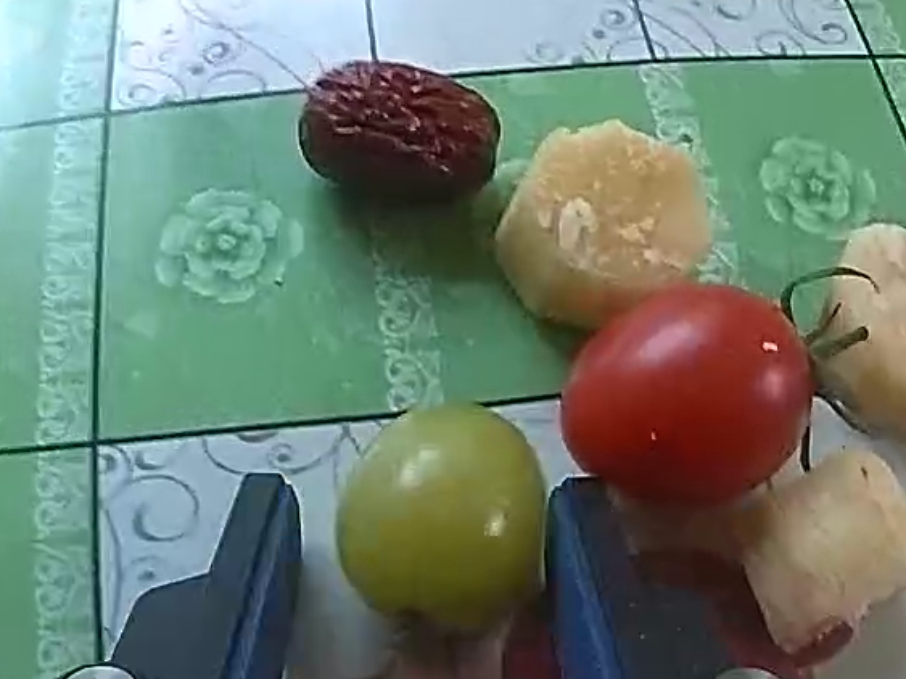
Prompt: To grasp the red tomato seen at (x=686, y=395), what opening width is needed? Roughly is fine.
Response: Around 3 cm across.

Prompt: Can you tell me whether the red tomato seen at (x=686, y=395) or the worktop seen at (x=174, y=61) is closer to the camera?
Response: That would be the red tomato.

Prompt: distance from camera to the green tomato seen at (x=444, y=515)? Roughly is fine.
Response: About 11 cm from the camera.

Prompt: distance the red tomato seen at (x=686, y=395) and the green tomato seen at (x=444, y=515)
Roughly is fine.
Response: I get 3 cm.

